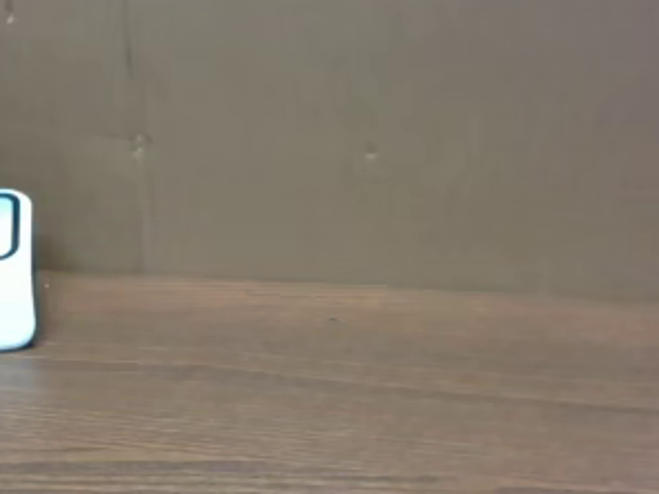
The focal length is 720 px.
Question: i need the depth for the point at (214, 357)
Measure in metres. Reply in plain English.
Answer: The point at (214, 357) sits 0.508 metres from the camera.

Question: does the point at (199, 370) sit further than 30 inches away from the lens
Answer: No.

